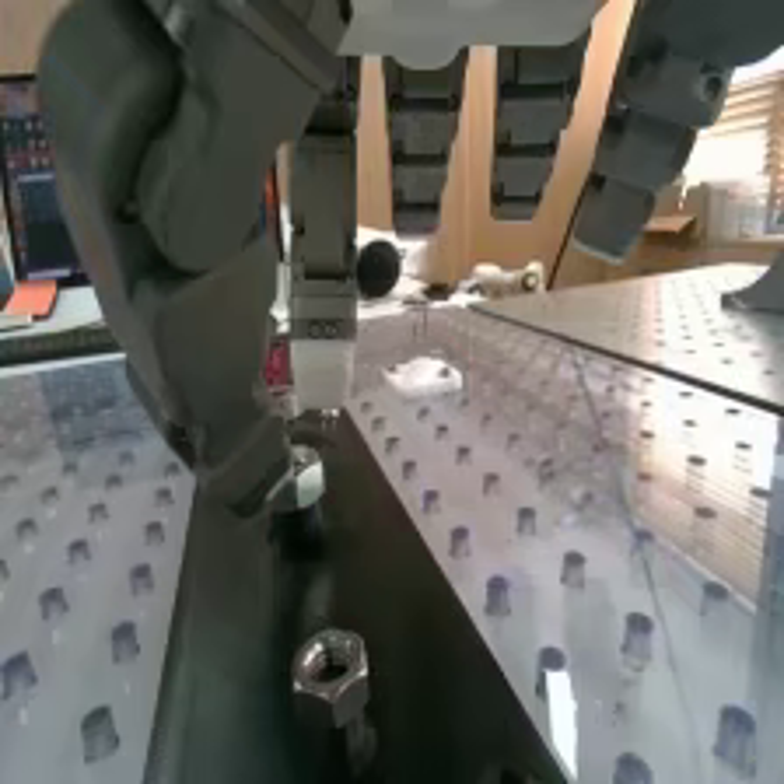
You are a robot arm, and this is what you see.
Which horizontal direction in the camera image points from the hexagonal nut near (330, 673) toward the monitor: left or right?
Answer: left
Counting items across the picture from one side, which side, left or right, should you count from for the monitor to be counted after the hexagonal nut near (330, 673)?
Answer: right
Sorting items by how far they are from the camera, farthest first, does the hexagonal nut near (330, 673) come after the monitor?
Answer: yes
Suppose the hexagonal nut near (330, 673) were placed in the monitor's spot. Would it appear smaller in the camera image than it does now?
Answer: yes
